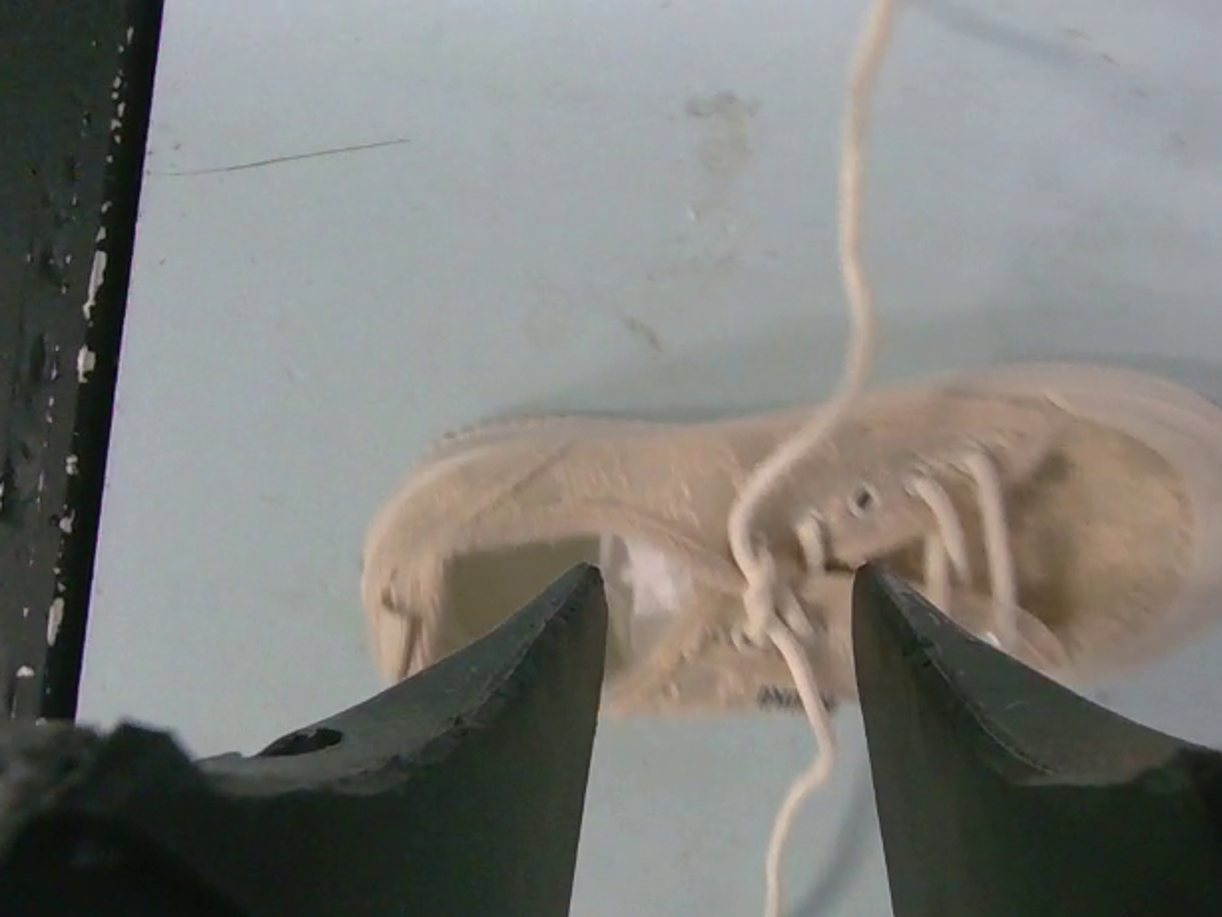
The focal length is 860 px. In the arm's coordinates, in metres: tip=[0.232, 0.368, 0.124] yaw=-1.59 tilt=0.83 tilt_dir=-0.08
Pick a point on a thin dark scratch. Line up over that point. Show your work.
Thin dark scratch: pixel (359, 148)
Going straight down, the gripper lands at: (712, 545)
Offset right in the picture ≈ -0.101 m
Offset up in the picture ≈ 0.111 m
Picture right, in the arm's axes = (cos(yaw), sin(yaw)) = (cos(-1.59), sin(-1.59)) = (-0.019, -1.000)
Picture up, in the arm's axes = (-sin(yaw), cos(yaw)) = (1.000, -0.019)
Move = offset right × picture right + offset up × picture up = -0.101 × (-0.019, -1.000) + 0.111 × (1.000, -0.019) = (0.113, 0.099) m
Goal = tip + move = (0.232, 0.368) + (0.113, 0.099) = (0.345, 0.467) m
Length of the move = √(0.113² + 0.099²) = 0.150 m
Lined up to begin with (within 0.02 m)? 0.150 ≥ 0.02, so no
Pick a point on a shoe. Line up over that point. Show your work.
Shoe: pixel (1111, 553)
Going straight down, the gripper lands at: (712, 545)
Offset right in the picture ≈ 0.110 m
Offset up in the picture ≈ -0.008 m
Picture right, in the arm's axes = (cos(yaw), sin(yaw)) = (cos(-1.59), sin(-1.59)) = (-0.019, -1.000)
Picture up, in the arm's axes = (-sin(yaw), cos(yaw)) = (1.000, -0.019)
Move = offset right × picture right + offset up × picture up = 0.110 × (-0.019, -1.000) + (-0.008) × (1.000, -0.019) = (-0.010, -0.110) m
Goal = tip + move = (0.232, 0.368) + (-0.010, -0.110) = (0.222, 0.258) m
Length of the move = √((-0.010)² + (-0.110)²) = 0.110 m
Lined up to begin with (within 0.02 m)? 0.110 ≥ 0.02, so no
